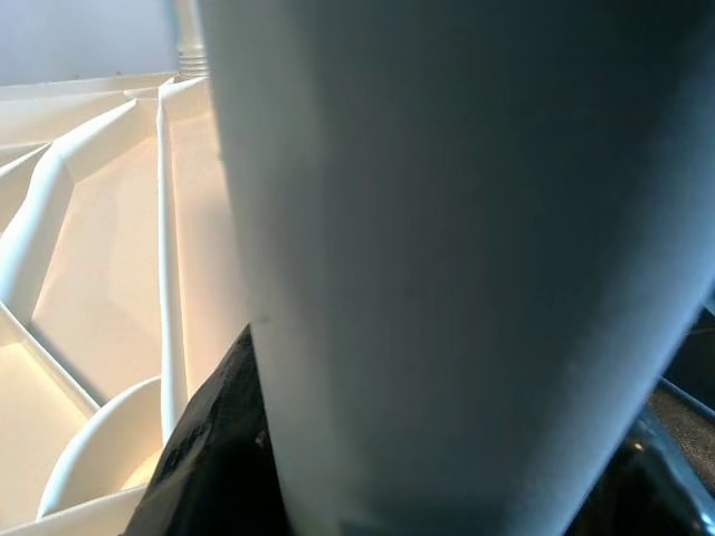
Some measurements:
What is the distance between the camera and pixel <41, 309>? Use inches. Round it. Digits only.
7
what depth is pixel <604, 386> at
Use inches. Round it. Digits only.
2
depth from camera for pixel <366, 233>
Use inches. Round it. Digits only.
2
